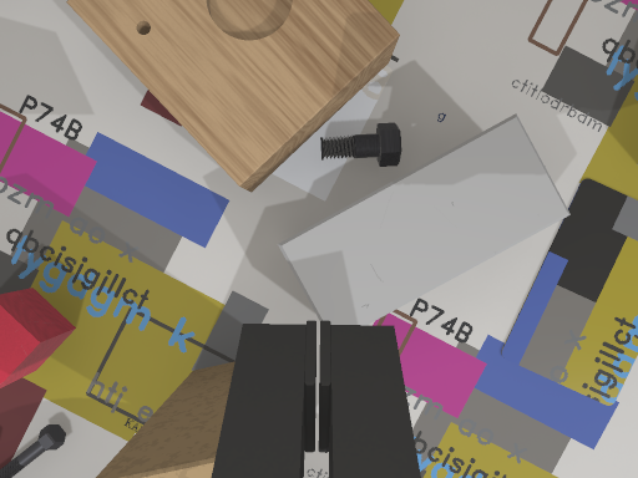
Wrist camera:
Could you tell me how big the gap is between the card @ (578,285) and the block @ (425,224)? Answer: 1.3 cm
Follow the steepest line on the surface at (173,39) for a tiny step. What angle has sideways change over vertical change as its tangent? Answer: 90 deg
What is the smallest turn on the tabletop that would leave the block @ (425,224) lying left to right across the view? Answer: 29 deg
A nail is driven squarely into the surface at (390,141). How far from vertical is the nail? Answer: 0 deg
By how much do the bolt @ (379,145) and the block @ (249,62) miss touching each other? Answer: 0.4 cm
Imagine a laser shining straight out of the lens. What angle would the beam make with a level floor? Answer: 89 deg
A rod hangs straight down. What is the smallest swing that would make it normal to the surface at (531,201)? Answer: 0 deg
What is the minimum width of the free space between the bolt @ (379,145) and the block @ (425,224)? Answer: 0.5 cm
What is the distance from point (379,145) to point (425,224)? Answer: 4.1 cm
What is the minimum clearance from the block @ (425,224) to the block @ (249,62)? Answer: 2.6 cm
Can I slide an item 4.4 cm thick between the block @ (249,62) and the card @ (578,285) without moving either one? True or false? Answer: True
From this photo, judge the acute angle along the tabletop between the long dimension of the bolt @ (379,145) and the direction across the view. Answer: 3 deg
